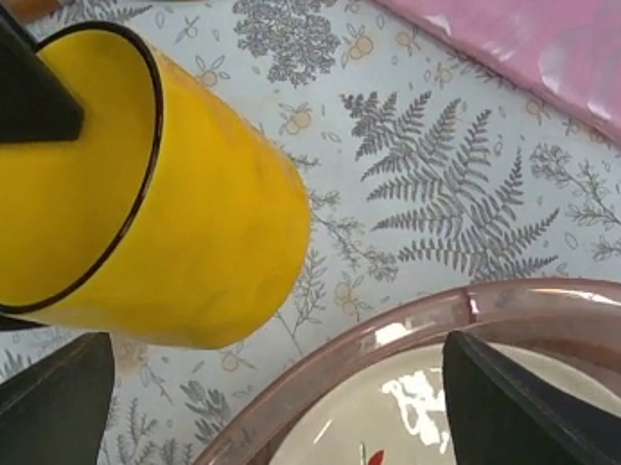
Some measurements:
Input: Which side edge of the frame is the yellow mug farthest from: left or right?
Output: Right
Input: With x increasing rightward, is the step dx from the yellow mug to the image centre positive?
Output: Yes
